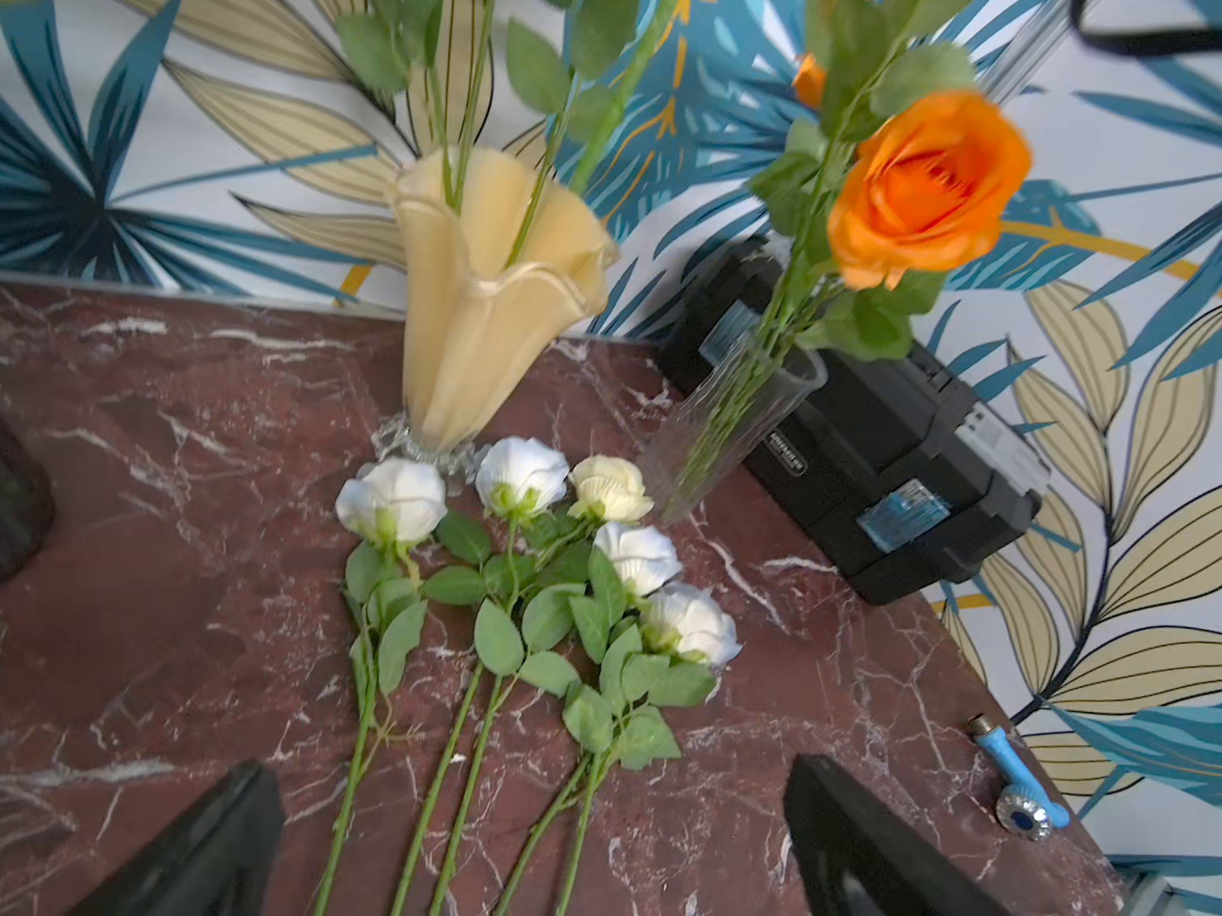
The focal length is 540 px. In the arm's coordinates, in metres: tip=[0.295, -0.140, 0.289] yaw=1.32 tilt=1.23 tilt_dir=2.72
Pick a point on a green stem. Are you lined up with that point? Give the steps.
Green stem: at (414, 851)
Going straight down, the gripper lands at: (317, 911)
Offset right in the picture ≈ 0.048 m
Offset up in the picture ≈ 0.028 m
Picture right, in the arm's axes = (cos(yaw), sin(yaw)) = (cos(1.32), sin(1.32)) = (0.248, 0.969)
Picture up, in the arm's axes = (-sin(yaw), cos(yaw)) = (-0.969, 0.248)
Move = offset right × picture right + offset up × picture up = 0.048 × (0.248, 0.969) + 0.028 × (-0.969, 0.248) = (-0.015, 0.053) m
New position = tip + move = (0.295, -0.140) + (-0.015, 0.053) = (0.280, -0.087) m
Length of the move = √((-0.015)² + 0.053²) = 0.055 m
Lined up (within 0.02 m)? 0.055 ≥ 0.02, so no
